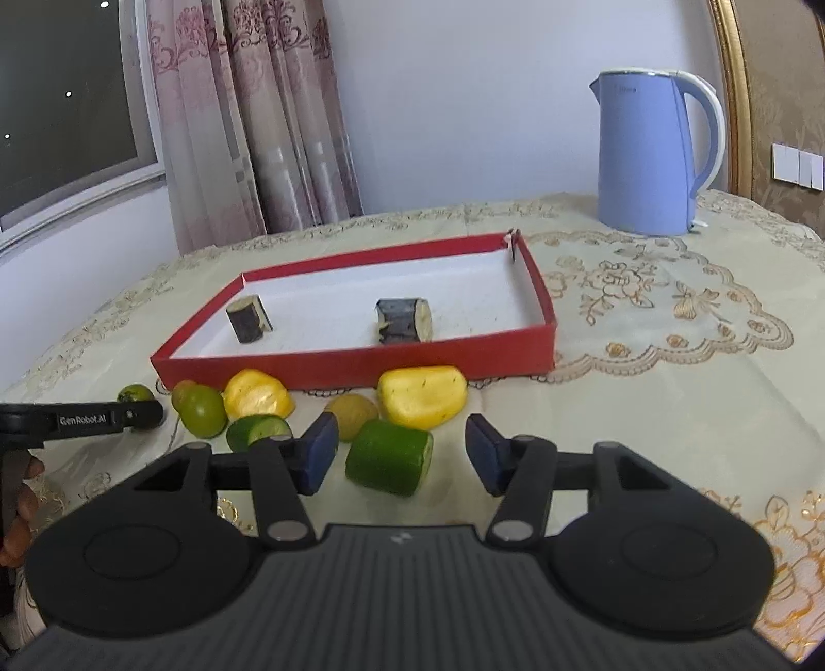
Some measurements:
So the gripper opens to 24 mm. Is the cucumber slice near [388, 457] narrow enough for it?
no
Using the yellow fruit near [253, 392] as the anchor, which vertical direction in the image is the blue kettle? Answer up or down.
up
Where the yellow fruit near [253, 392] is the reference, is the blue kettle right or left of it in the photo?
right
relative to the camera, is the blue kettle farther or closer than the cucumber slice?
farther
